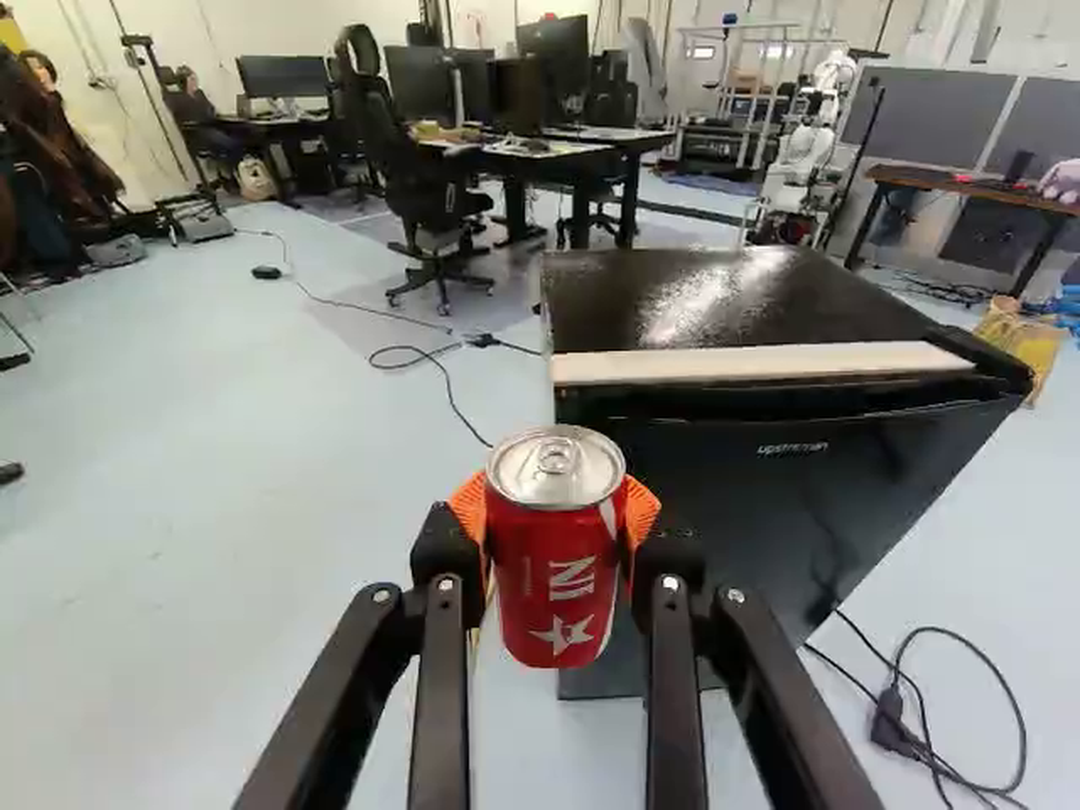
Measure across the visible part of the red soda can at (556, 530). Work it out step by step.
Actual size ≈ 11.4 cm
Endpoints: (556, 426), (556, 667)
Size in the image = 667 − 426 = 241 px
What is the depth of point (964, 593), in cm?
104.8
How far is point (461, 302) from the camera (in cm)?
239.1
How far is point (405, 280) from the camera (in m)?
2.65
